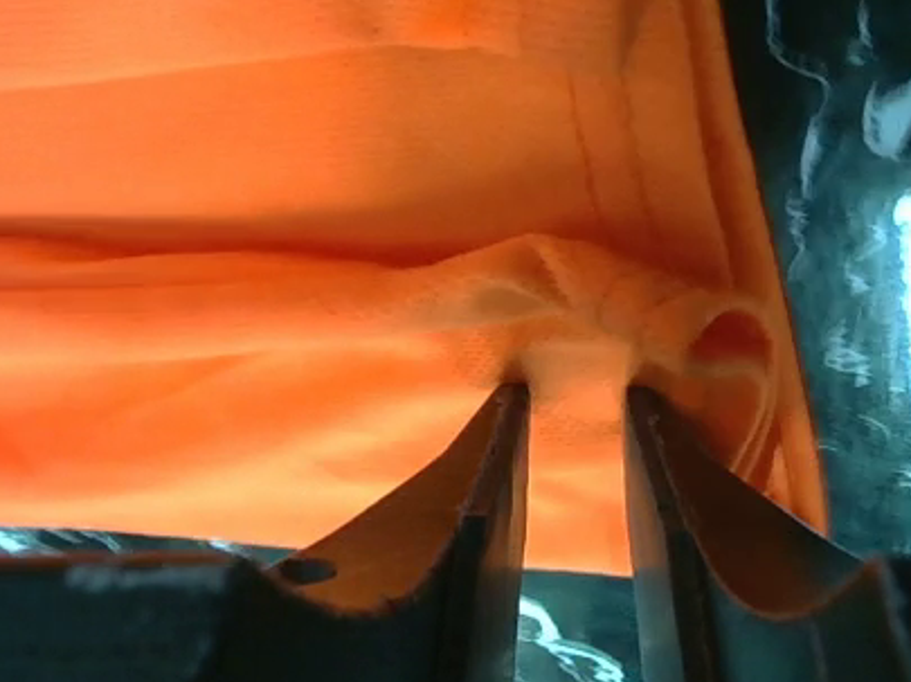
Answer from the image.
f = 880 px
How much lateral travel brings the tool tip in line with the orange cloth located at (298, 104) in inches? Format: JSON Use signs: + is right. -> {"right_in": -1.4}
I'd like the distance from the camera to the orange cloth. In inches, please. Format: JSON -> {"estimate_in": 4.5}
